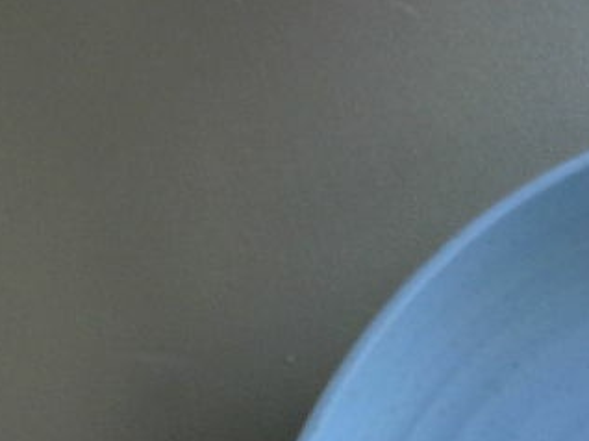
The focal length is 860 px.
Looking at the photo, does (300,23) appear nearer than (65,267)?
No

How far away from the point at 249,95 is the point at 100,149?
3.2 cm

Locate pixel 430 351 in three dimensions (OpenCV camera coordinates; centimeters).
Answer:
(2.4, 2.3, 15.0)

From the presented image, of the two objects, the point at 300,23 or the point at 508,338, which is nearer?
the point at 508,338

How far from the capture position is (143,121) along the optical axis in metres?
0.175

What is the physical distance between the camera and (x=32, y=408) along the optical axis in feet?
0.518

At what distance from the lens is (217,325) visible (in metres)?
0.168

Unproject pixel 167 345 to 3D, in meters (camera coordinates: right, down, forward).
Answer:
(-0.025, 0.024, 0.165)

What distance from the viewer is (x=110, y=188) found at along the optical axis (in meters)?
0.171

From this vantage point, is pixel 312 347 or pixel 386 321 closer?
pixel 386 321

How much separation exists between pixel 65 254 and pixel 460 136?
0.086 m

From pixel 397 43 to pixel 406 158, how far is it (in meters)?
0.026

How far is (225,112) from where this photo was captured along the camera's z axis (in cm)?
17.9

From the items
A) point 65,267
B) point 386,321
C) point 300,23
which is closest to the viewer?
point 386,321

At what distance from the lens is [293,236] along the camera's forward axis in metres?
0.175

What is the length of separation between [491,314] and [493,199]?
3.5 cm

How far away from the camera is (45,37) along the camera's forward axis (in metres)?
0.176

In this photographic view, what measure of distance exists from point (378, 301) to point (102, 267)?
5.5cm

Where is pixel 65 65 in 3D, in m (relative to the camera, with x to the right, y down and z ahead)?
(-0.046, -0.031, 0.175)

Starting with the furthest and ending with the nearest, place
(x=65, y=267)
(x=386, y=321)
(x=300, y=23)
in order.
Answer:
(x=300, y=23) > (x=65, y=267) > (x=386, y=321)

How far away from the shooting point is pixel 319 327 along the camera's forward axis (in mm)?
171

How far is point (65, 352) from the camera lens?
0.529 feet

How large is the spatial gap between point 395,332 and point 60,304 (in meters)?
0.065
